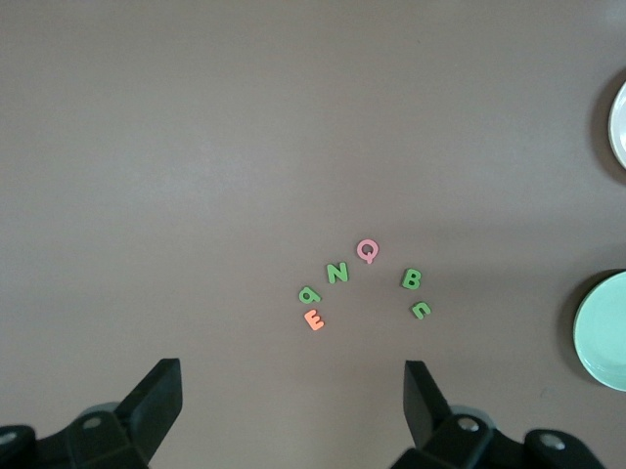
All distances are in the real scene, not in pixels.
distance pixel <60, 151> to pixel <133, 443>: 666 millimeters.
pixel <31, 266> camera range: 631 millimeters.
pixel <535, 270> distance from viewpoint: 608 millimeters.
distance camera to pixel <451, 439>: 99 millimeters.
